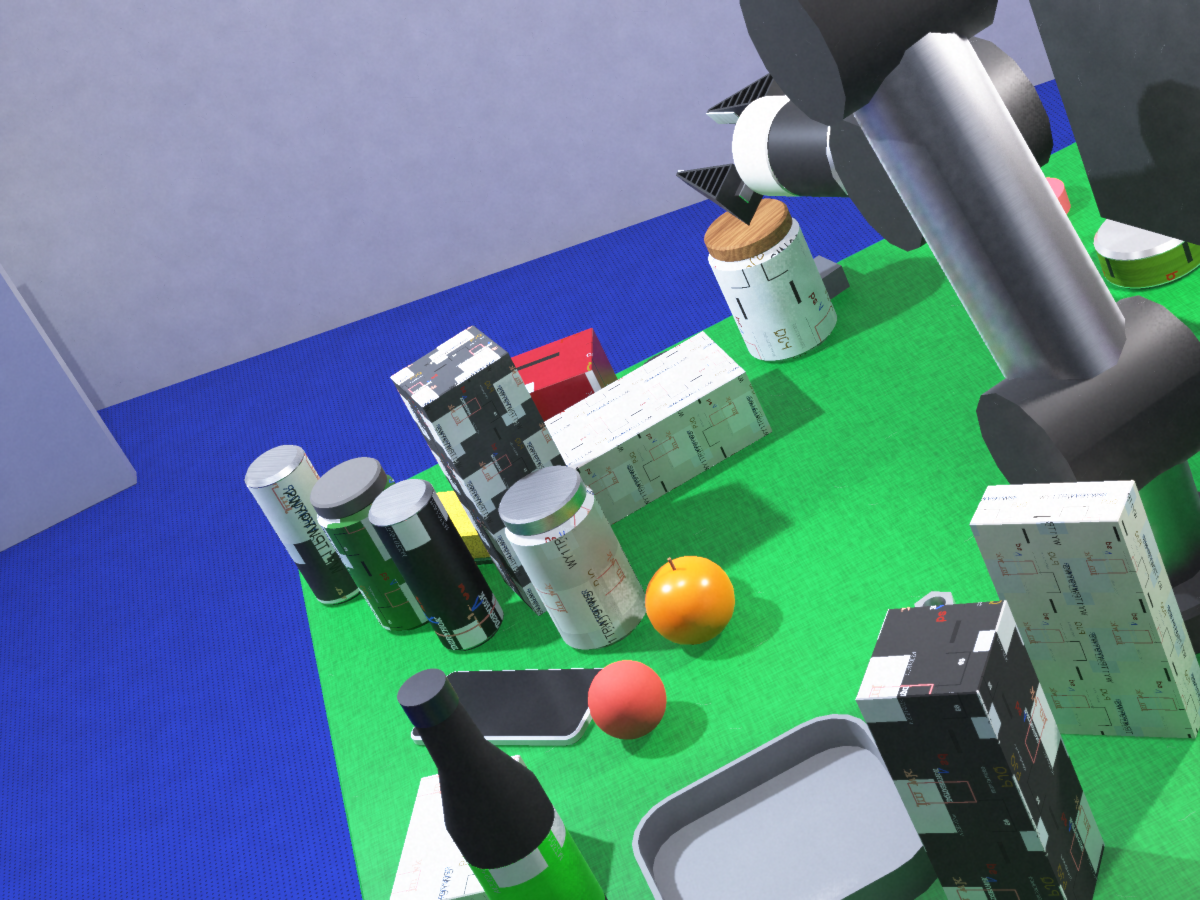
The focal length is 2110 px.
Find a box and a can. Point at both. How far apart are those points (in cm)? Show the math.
Box: at (660, 426), depth ≈ 164.9 cm
Can: at (298, 520), depth ≈ 169.2 cm
Difference in the image plane ≈ 29.8 cm
Depth difference = 169.2 − 164.9 = 4.3 cm
Straight-line distance = √(difference in the image plane² + depth difference²) = √(29.8² + 4.3²) = 30.1 cm
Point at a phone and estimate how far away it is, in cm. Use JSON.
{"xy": [525, 704], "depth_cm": 151.1}
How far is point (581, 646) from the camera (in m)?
1.539
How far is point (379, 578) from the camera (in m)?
1.632
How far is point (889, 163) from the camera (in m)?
1.227
